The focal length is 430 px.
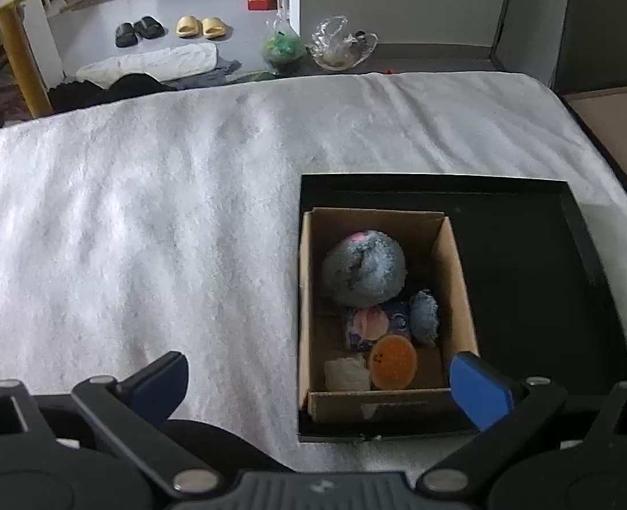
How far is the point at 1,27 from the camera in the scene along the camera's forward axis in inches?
31.78

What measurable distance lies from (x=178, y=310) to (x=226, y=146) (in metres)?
0.300

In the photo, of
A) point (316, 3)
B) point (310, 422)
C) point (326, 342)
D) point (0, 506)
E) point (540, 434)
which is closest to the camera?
point (0, 506)

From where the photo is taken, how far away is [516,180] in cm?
55.6

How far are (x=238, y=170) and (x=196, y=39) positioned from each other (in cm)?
152.9

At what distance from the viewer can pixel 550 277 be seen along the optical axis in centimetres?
49.7

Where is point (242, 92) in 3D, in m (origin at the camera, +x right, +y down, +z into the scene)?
(-0.132, -0.301, 0.747)

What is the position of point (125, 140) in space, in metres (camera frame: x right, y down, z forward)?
(-0.329, -0.198, 0.676)

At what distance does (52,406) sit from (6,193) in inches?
28.68

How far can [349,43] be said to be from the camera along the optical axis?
150.5cm

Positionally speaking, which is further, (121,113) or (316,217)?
(121,113)

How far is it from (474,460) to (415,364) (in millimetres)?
349

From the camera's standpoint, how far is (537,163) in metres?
0.631

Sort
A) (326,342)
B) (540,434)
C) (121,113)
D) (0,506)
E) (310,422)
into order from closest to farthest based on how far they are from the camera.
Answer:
(0,506) → (540,434) → (310,422) → (326,342) → (121,113)

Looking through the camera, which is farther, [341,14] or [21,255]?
[341,14]

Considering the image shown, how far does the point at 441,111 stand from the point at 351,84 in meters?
0.175

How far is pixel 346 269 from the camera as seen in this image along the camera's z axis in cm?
41.8

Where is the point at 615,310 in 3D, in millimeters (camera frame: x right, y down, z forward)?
(380, 70, 437)

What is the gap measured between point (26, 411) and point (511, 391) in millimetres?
111

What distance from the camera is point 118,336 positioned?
45.4cm

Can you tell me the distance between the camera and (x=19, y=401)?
75mm

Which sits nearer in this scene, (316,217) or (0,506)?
(0,506)

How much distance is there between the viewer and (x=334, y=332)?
44.7 centimetres
